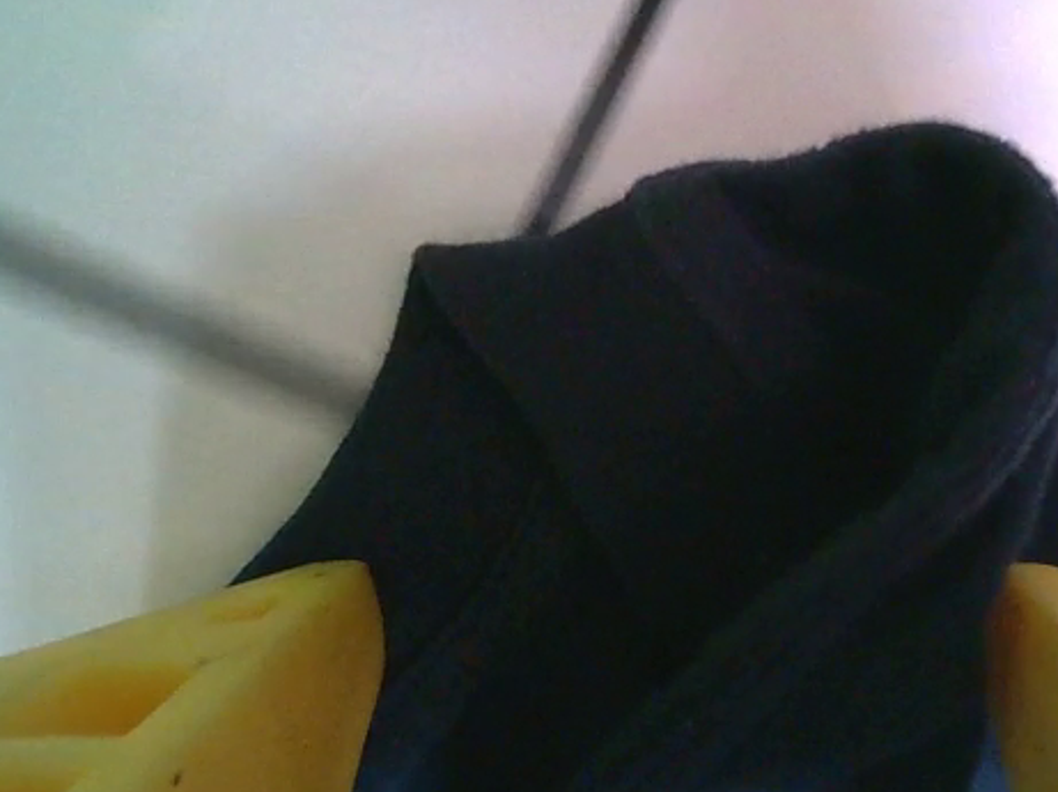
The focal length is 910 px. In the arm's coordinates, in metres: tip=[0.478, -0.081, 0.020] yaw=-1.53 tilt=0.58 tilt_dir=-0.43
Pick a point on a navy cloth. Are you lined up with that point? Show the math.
Navy cloth: pixel (694, 476)
Where the gripper would land: (673, 600)
Gap right in the image ≈ 0.003 m
Gap up in the image ≈ 0.013 m
Image right, in the arm's axes = (cos(yaw), sin(yaw)) = (cos(-1.53), sin(-1.53)) = (0.041, -0.999)
Image up, in the arm's axes = (-sin(yaw), cos(yaw)) = (0.999, 0.041)
Move = gap right × image right + gap up × image up = 0.003 × (0.041, -0.999) + 0.013 × (0.999, 0.041) = (0.013, -0.002) m
New position = tip + move = (0.478, -0.081) + (0.013, -0.002) = (0.491, -0.083) m
Distance to move = √(0.013² + (-0.002)²) = 0.013 m
Lined up (within 0.02 m)? 0.013 < 0.02, so yes
